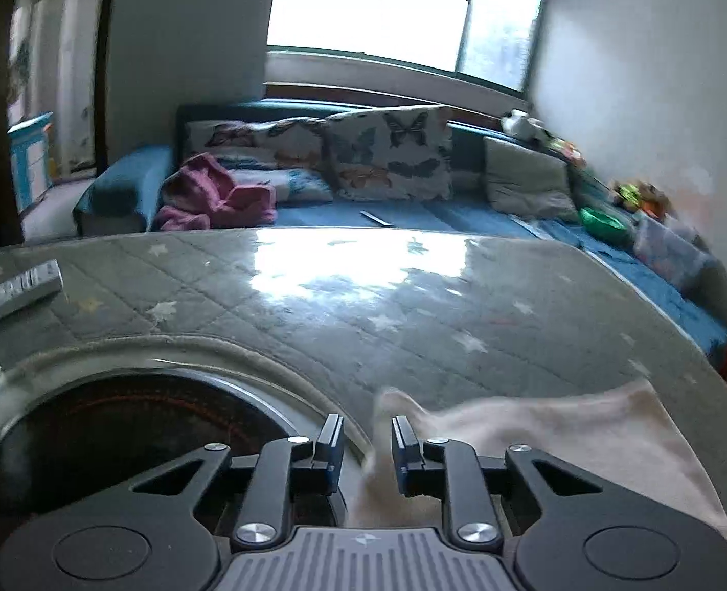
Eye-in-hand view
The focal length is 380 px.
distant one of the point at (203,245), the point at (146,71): The point at (146,71)
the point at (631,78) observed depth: 1.67 m
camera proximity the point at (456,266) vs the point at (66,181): The point at (456,266)
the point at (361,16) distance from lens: 2.06 m
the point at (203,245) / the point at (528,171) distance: 2.02 m
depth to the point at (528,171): 1.93 m
